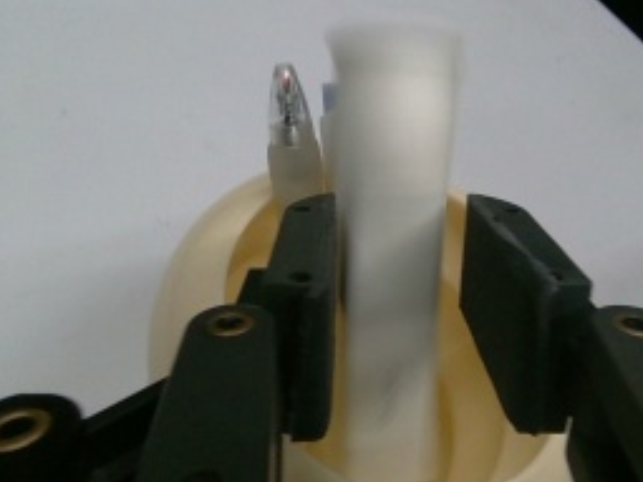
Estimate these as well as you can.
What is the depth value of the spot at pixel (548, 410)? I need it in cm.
I'd say 7.9 centimetres.

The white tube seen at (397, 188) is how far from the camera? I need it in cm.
Roughly 9.7 centimetres.

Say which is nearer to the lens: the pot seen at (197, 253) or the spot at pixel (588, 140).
The pot seen at (197, 253).

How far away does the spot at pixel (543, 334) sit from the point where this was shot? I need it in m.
0.077 metres, roughly.

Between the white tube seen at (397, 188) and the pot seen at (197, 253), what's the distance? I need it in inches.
Approximately 1.8 inches.

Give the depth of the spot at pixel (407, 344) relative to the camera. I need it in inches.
The camera is 4.0 inches from the spot at pixel (407, 344).

